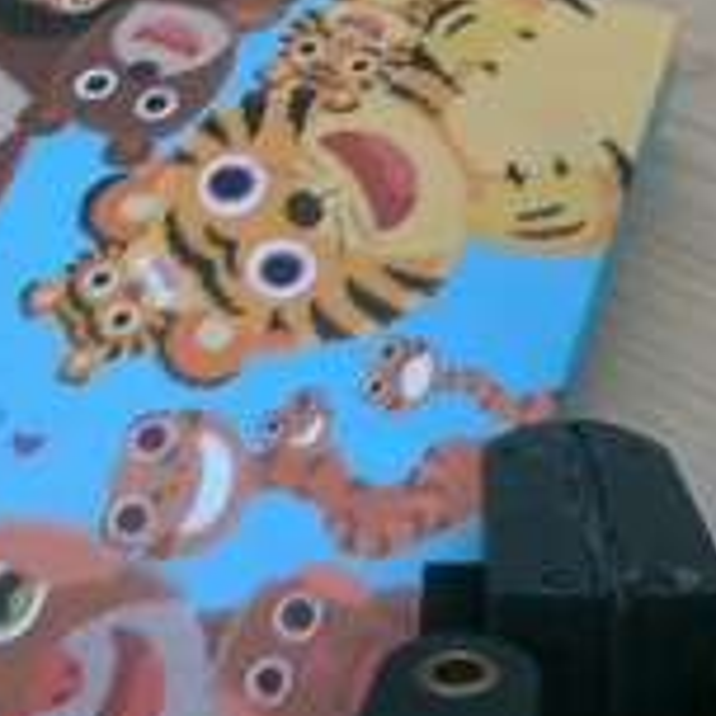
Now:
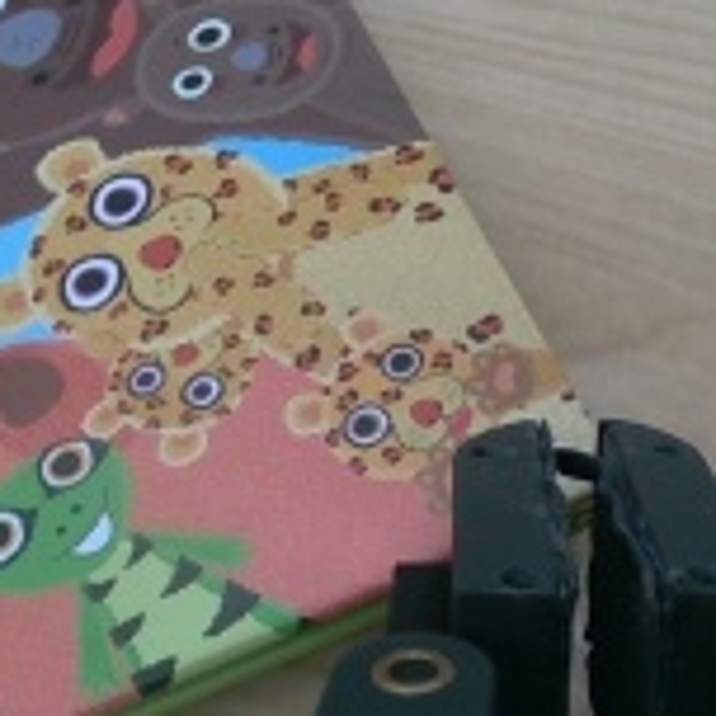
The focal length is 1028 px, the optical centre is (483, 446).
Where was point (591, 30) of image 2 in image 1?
out of view
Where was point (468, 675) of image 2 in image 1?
on the gripper
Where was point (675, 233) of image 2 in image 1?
out of view
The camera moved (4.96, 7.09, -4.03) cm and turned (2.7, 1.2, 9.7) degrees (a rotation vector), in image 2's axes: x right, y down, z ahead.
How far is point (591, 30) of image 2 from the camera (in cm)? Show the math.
Match in image 1: out of view, so can't triangulate
Estimated depth ≈ 17.2 cm
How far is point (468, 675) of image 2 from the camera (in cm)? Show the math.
Match in image 1: it moves with the camera, so can't triangulate
Estimated depth ≈ 6.7 cm
